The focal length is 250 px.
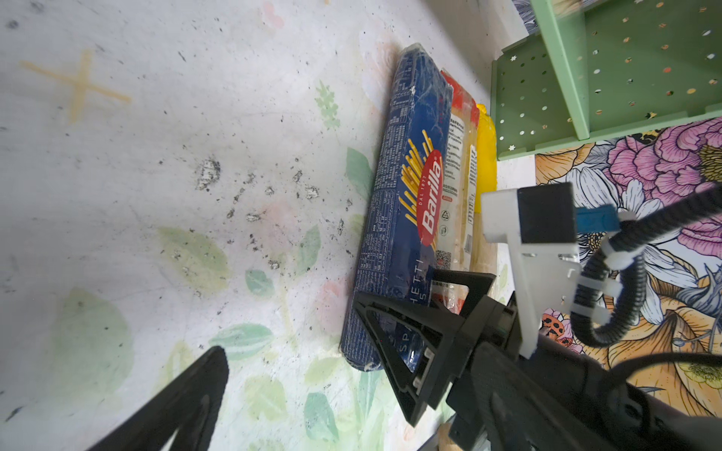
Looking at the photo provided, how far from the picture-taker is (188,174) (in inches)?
5.47

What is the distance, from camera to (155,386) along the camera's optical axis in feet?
0.413

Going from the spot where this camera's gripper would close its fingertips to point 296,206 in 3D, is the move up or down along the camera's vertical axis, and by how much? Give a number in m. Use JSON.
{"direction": "up", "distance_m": 0.058}

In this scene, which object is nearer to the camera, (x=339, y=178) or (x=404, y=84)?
(x=339, y=178)

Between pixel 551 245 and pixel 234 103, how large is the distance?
0.199 metres

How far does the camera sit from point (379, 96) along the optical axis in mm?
249

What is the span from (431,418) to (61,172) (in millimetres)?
362

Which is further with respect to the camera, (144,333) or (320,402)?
(320,402)

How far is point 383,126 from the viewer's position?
251mm

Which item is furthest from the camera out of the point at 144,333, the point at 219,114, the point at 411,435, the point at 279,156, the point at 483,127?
the point at 483,127

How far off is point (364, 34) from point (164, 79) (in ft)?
0.590

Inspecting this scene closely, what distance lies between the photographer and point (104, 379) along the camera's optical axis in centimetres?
11.4

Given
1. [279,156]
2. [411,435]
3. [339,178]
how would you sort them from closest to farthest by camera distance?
[279,156]
[339,178]
[411,435]

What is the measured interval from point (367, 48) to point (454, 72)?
182 millimetres

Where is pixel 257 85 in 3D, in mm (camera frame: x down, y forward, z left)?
(-82, 167, 62)

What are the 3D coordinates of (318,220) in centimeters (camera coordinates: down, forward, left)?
(0.2, 19.4, 2.6)

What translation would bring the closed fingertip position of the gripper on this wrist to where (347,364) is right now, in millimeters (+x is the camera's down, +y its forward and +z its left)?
(62, 114, 3)

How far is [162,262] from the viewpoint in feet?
0.425

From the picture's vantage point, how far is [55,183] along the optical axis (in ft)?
0.350

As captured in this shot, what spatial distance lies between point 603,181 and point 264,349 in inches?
31.50

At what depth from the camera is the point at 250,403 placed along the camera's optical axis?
15.5cm

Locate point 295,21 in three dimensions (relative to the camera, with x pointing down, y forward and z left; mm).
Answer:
(-137, 189, 42)

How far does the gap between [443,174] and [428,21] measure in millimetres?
207

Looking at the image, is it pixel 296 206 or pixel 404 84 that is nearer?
pixel 296 206

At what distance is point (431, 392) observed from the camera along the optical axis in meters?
0.143

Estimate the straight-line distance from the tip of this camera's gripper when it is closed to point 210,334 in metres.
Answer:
0.093

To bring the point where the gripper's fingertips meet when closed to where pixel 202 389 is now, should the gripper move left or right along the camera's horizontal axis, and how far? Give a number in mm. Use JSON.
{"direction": "left", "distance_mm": 46}
